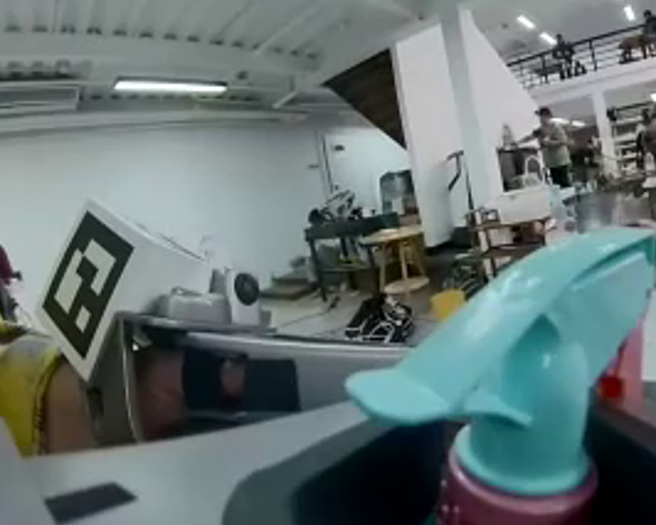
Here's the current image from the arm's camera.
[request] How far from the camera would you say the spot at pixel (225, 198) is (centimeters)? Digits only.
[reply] 555.9
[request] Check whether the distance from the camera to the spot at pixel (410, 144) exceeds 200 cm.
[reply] yes
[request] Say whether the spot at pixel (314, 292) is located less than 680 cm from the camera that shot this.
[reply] yes
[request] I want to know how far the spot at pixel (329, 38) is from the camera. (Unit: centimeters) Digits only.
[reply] 399.9
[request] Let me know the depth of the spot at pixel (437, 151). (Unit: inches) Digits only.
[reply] 158.2
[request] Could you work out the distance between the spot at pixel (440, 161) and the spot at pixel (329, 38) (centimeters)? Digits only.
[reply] 193.5
